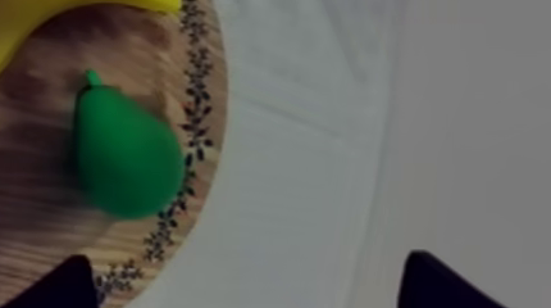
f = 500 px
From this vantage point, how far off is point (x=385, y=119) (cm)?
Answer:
approx. 49.3 centimetres
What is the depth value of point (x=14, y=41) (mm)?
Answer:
approx. 235 millimetres
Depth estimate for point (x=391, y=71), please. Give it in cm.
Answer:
approx. 49.3 centimetres
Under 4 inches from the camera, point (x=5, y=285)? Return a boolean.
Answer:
false
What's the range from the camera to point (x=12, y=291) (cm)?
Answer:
approx. 25.9 centimetres
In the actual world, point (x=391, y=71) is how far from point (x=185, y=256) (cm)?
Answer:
approx. 27.9 centimetres
